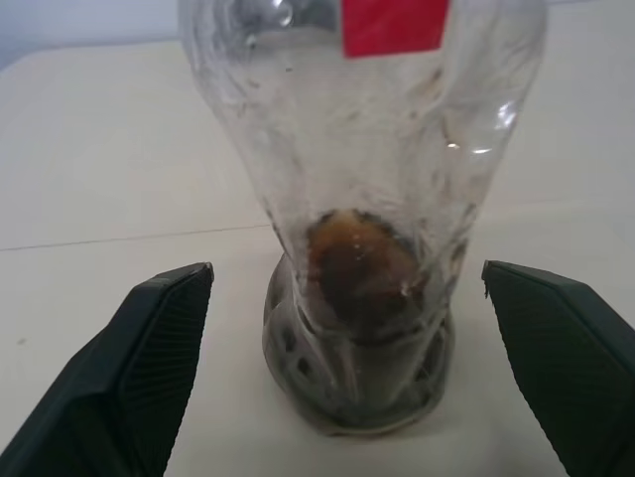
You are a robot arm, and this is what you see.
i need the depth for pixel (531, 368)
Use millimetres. 79 mm
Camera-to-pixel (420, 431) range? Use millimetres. 110 mm
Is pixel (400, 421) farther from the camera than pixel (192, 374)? yes
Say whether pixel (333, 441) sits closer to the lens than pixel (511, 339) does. no
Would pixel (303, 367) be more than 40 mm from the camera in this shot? yes
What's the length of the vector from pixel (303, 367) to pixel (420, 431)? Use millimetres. 40 mm
